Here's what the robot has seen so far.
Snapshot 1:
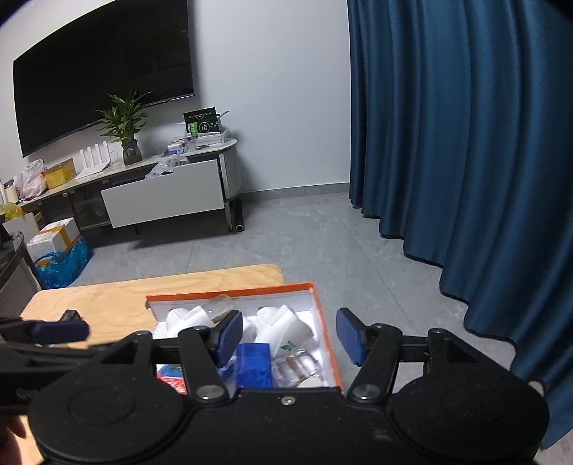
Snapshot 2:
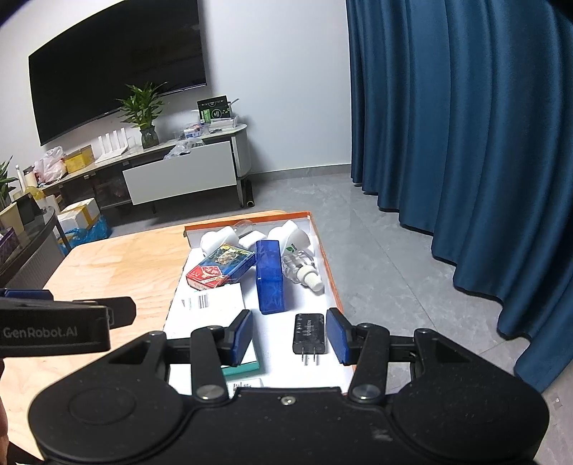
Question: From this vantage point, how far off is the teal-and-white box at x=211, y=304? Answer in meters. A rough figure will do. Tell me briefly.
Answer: 0.31 metres from the camera.

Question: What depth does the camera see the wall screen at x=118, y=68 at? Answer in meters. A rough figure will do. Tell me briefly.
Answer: About 1.16 metres from the camera.

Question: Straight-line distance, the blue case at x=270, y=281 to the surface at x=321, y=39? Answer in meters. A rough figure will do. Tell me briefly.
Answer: About 1.82 metres, straight-line.

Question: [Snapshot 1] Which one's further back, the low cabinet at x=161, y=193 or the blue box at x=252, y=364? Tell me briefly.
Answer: the low cabinet

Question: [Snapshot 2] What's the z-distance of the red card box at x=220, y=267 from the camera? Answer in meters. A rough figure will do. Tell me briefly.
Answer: Maybe 0.37 metres.

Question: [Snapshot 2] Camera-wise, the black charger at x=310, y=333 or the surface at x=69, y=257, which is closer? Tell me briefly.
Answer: The black charger at x=310, y=333, it seems.

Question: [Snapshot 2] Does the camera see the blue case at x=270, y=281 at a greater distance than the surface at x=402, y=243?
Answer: No

